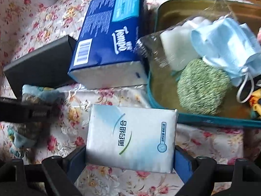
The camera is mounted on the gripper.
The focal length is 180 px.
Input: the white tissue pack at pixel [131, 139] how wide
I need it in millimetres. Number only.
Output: 44
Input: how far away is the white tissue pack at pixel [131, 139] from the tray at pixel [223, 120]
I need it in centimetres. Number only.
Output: 10.9
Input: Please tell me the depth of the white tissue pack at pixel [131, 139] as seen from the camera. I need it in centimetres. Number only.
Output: 12.5
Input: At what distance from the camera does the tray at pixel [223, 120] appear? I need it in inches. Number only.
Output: 6.9
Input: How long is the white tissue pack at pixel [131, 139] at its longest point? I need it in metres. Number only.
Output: 0.062
